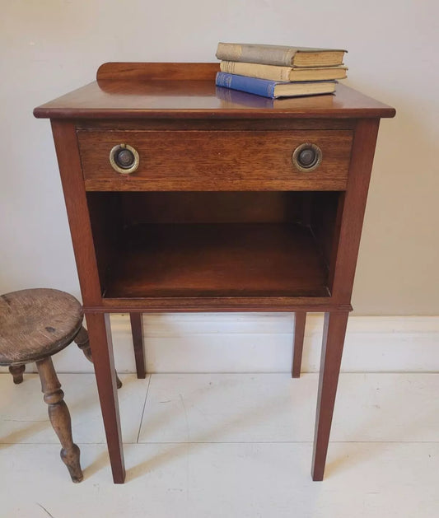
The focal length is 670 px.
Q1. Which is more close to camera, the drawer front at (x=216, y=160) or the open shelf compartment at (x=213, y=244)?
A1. The drawer front is closest.

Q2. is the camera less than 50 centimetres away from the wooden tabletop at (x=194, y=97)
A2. no

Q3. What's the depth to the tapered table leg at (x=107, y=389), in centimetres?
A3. I'd say 104.7 centimetres.

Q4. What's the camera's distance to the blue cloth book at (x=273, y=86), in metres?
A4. Maybe 0.895 metres.

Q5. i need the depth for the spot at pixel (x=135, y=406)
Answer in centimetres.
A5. Approximately 132.4 centimetres.

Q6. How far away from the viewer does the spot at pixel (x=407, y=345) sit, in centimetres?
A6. Depth: 138.7 centimetres.

